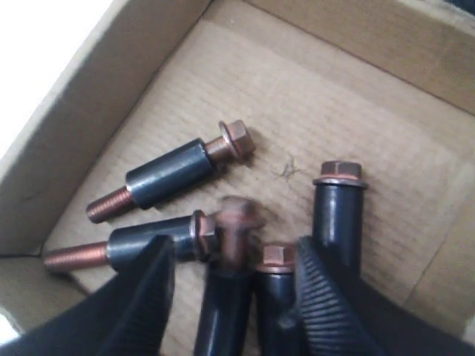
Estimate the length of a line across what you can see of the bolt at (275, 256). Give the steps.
Real size ≈ 1.1 cm
Endpoints: (275, 242), (275, 273)
Size in the image = 273 − 242 = 31 px
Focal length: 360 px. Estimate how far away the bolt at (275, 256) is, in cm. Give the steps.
Distance = focal length × real size ÷ size in the image = 360 × 1.1 ÷ 31 = 12.8 cm
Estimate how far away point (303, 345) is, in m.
0.102
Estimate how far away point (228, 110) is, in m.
0.162
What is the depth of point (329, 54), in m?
0.158
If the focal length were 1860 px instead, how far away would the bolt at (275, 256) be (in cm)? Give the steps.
Distance = focal length × real size ÷ size in the image = 1860 × 1.1 ÷ 31 = 66.0 cm
